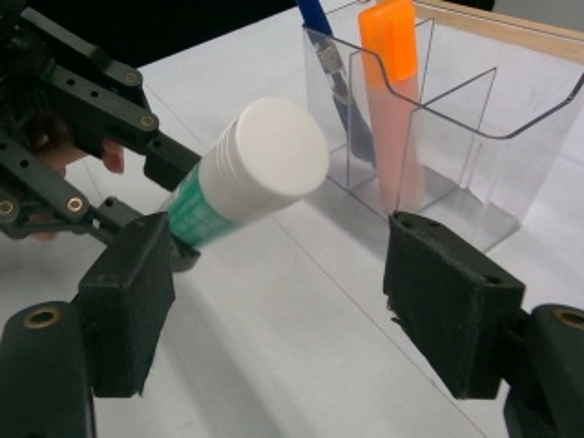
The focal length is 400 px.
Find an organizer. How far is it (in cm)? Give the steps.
Location: (506, 77)
Endpoints: (307, 89), (557, 151)
Span in the image = √((557 - 307)² + (151 - 89)²) = 258 px
True span ≈ 13.1 cm
Distance from the camera = focal length · true span / span in the image = 400 · 13.1 / 258 = 20.3 cm
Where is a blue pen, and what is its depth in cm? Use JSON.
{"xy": [316, 19], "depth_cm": 21.6}
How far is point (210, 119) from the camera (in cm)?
36.3
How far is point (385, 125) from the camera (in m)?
0.20
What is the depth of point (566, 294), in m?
0.19
